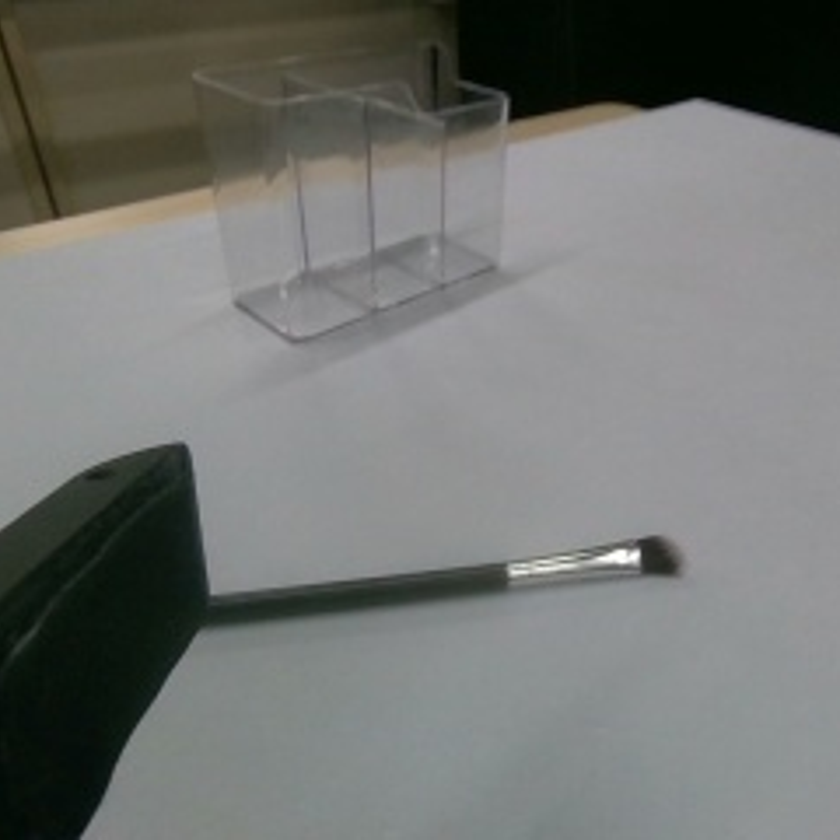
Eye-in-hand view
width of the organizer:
13cm
